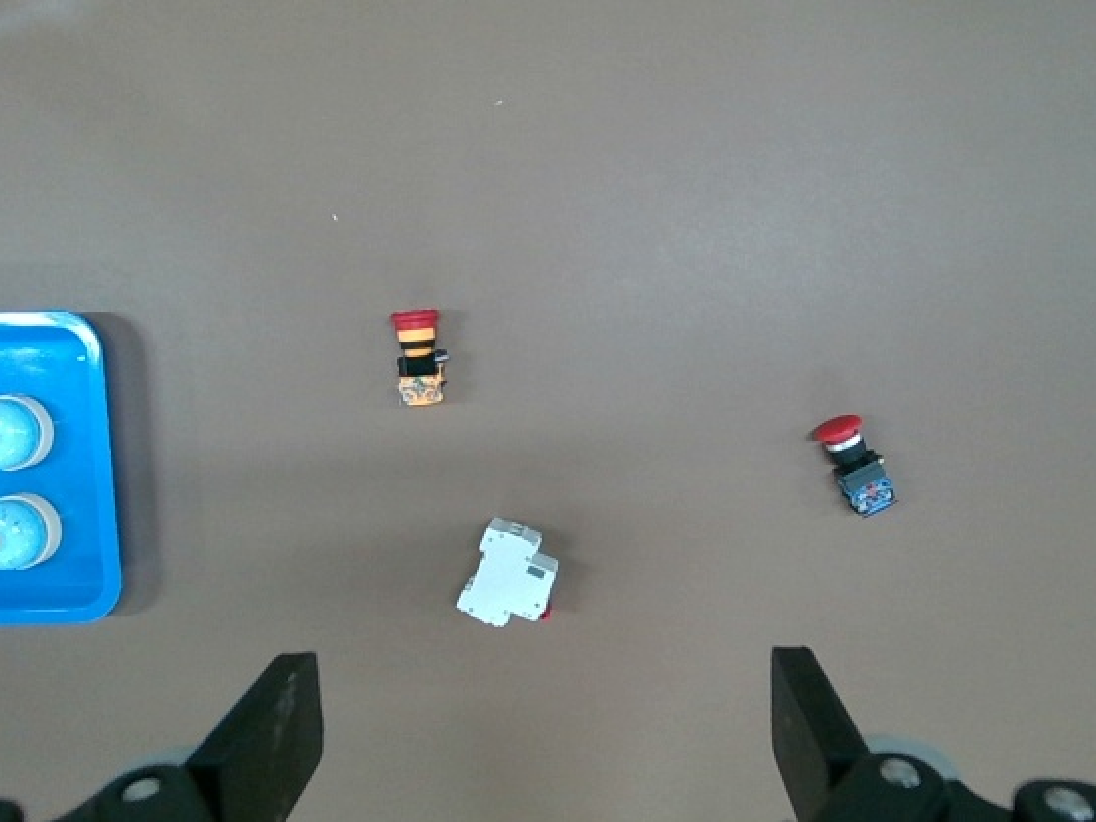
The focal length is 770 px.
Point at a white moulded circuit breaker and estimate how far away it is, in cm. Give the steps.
Pixel: (515, 578)
Opposite edges: (494, 624), (532, 528)
Apparent span = √((532 - 494)² + (624 - 528)²) = 103 px
True span ≈ 8.3 cm
Depth = focal length · true span / apparent span = 770 · 8.3 / 103 = 62.0 cm
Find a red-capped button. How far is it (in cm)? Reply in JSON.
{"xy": [840, 429], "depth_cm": 61.1}
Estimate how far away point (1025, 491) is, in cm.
63.7
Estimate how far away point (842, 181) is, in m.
0.623
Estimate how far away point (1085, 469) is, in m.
0.634
